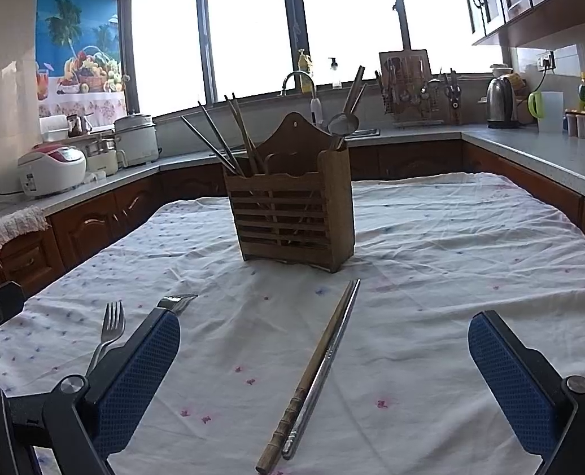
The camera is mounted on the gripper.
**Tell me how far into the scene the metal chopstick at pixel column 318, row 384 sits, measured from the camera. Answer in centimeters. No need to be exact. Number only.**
23

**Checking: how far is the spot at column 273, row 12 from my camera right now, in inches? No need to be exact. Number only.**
76

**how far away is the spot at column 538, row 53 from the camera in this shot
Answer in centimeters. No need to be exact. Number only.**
129

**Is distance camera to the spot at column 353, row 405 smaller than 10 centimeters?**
No.

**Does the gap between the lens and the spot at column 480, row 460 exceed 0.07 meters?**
Yes.

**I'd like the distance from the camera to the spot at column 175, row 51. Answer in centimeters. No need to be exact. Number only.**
216

